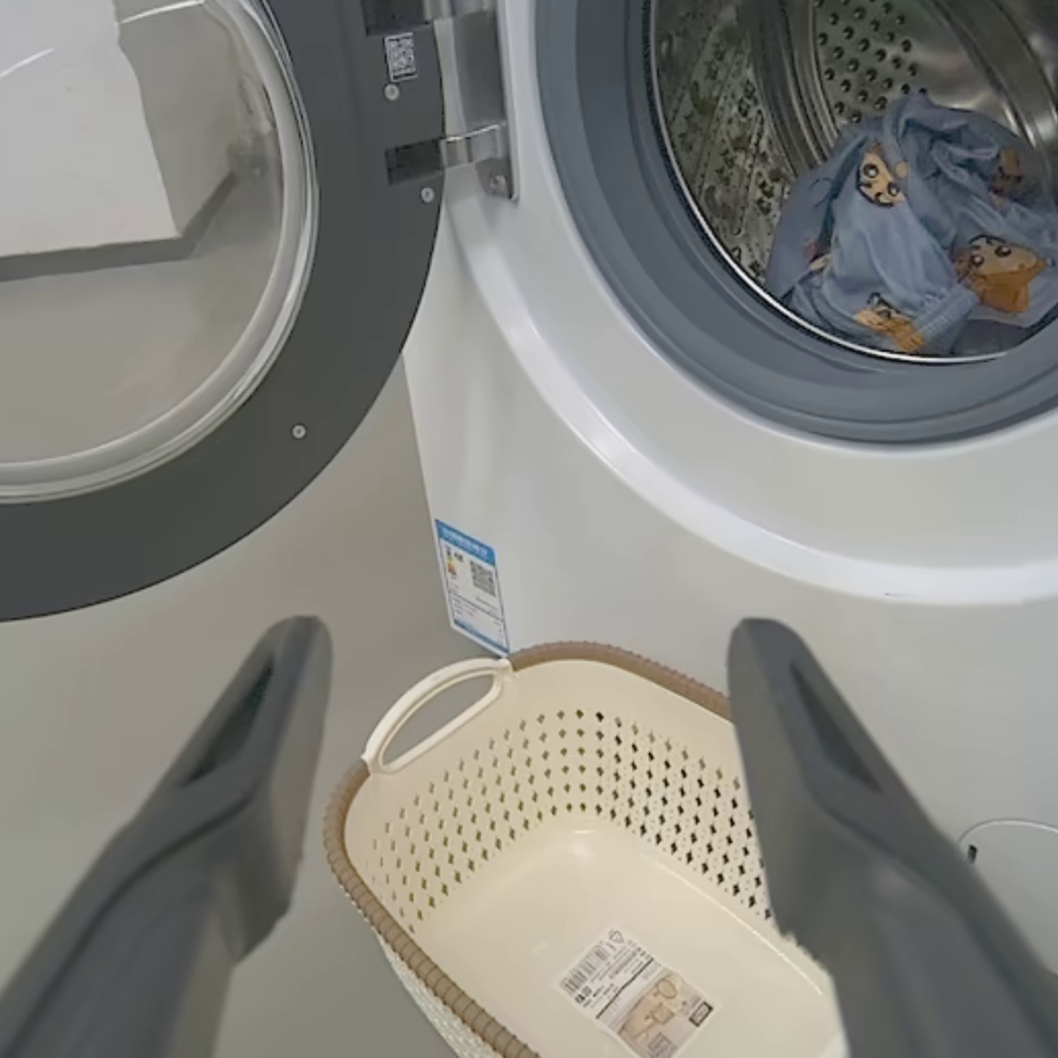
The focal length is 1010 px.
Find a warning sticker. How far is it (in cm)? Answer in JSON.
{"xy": [621, 981], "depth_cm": 55.0}
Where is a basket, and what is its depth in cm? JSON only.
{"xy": [539, 848], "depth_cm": 62.7}
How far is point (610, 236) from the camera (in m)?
0.520
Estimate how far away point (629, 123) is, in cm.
52.6
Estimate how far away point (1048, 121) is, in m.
0.638
